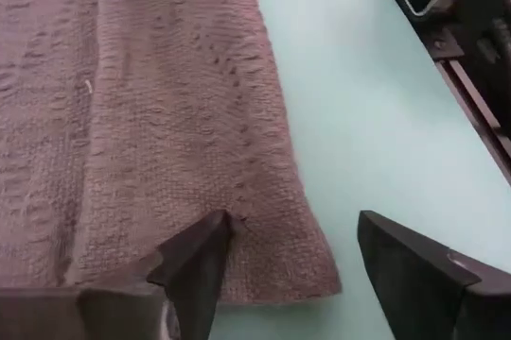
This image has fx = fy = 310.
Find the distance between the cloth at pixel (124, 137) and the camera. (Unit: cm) 11
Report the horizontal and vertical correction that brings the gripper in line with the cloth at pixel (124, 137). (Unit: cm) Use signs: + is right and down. [-6, -3]
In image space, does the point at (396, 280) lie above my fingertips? no
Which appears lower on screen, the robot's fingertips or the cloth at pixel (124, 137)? the robot's fingertips
